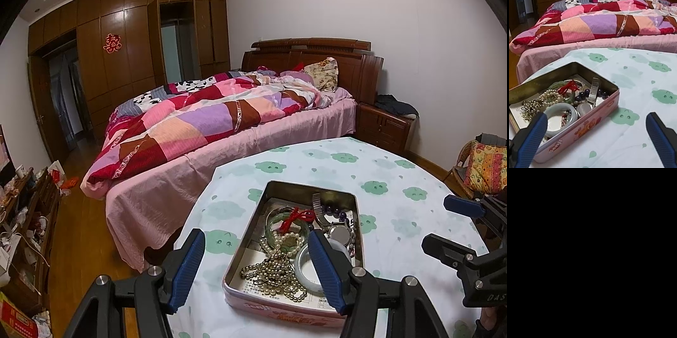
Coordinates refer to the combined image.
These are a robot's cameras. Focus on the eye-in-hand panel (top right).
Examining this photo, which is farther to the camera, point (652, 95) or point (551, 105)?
point (652, 95)

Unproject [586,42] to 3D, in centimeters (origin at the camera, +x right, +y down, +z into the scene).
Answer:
(-4.3, -26.8, 89.9)

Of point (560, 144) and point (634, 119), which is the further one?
point (634, 119)

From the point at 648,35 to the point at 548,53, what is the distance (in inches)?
28.43

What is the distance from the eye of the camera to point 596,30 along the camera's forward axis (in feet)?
2.967

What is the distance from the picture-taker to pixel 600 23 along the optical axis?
0.911 m

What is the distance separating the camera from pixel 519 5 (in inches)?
135.60

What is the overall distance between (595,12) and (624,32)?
0.321 metres

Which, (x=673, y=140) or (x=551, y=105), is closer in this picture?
(x=673, y=140)

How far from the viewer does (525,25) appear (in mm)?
3309

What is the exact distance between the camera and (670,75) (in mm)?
344

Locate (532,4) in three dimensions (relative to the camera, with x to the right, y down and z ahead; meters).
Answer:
(-2.045, -2.629, 3.939)

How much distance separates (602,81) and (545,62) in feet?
2.250

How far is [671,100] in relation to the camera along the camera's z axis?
281 mm

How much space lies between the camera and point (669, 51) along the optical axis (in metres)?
0.975

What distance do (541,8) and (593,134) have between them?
10.853 ft

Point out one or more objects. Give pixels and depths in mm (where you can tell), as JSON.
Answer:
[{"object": "pearl necklace", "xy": [539, 101]}, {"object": "round table", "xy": [669, 103], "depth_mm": 276}, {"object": "pink metal tin", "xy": [590, 126], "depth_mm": 241}, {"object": "white bangle", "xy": [559, 111]}]

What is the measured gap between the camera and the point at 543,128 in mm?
105
